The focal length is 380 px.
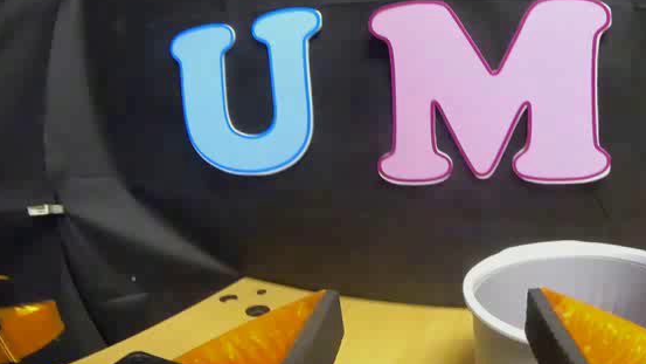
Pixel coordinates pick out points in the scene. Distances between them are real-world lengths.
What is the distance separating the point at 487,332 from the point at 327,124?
40.5 cm

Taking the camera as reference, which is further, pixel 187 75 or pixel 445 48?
pixel 187 75

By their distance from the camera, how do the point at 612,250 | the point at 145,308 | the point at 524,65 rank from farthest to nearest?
the point at 145,308
the point at 524,65
the point at 612,250

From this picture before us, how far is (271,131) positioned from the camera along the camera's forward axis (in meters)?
0.597

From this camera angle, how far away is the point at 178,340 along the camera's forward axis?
0.607 m

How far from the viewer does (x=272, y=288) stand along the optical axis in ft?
2.679

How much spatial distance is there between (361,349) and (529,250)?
376 millimetres

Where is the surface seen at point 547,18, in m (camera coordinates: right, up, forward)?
(0.270, 0.230, 0.358)

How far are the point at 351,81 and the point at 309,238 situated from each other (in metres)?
0.313

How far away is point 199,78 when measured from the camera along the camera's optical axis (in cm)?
63.0

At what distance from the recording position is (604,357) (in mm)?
74

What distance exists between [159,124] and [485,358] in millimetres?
714

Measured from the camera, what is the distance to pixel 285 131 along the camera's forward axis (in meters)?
0.586

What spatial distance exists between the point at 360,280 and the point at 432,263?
5.73 inches

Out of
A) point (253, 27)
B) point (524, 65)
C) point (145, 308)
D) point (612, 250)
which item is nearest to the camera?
point (612, 250)

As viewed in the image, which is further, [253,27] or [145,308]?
[145,308]

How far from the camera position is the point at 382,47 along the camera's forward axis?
48.0 cm

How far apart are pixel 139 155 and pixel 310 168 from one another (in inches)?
17.41

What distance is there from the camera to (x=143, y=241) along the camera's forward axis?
82.6cm

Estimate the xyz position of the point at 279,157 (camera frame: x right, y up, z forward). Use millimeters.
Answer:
(-71, 43, 607)

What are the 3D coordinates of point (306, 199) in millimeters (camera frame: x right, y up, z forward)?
(-28, -33, 621)

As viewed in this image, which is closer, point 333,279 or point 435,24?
point 435,24

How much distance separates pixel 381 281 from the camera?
0.627 meters
